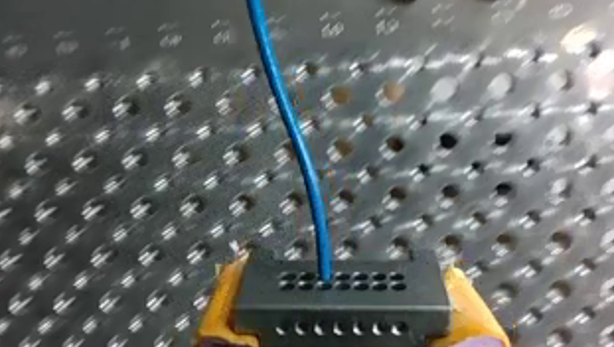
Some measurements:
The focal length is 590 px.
- the camera and the spot at [423, 221] less than 100 millimetres apart? Yes or no?
= no
- What's the z-distance of the spot at [192, 6] from the camera, in mm? Number only.
= 221
- Give me the depth of the spot at [10, 18]. Measure in mm. Number only.
= 230
- Length of the straight line joining the spot at [589, 245] and the spot at [423, 221], in mm? Number only.
= 63
- What's the depth of the spot at [79, 8] in this frame, in mm? Number only.
= 226
- Would the spot at [188, 121] be more than 400 millimetres from the camera in this shot? Yes or no?
= no
